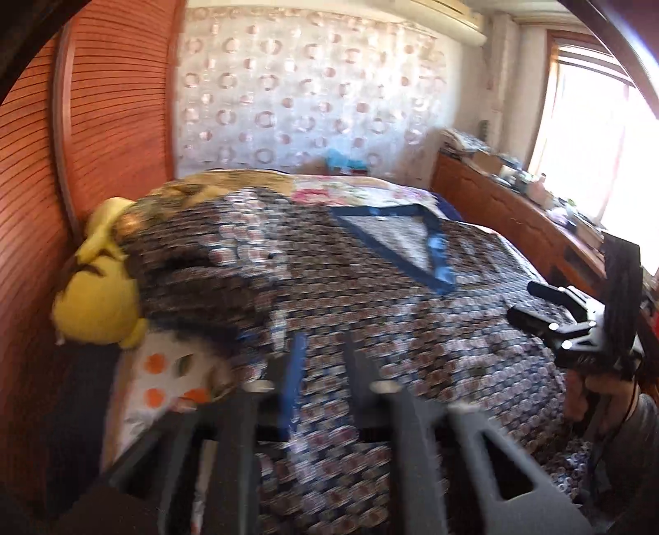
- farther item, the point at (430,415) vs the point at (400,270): The point at (400,270).
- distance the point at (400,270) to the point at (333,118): 186 centimeters.
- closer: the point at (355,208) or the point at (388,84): The point at (355,208).
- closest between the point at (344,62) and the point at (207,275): The point at (207,275).
